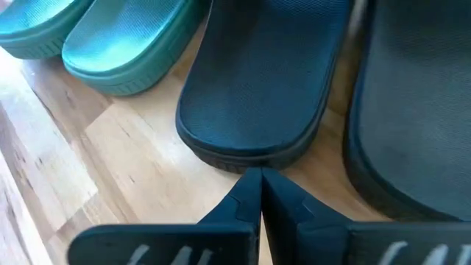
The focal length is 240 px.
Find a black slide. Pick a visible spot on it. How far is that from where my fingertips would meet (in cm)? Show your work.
Where the fingertips would meet: pixel (262, 173), depth ≈ 10.9 cm
Black slide: pixel (266, 87), depth ≈ 12.0 cm
Ahead = object depth - fingertip depth = 12.0 - 10.9 = 1.1 cm
Right of the fingertips ≈ 0.3 cm
Down from the fingertips ≈ -4.1 cm
Distance = √(ahead² + right² + down²) = √(1.1² + 0.3² + (-4.1)²) = 4.3 cm
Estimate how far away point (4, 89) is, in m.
0.215
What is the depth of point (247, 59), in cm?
13.1
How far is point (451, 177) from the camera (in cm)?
8.7
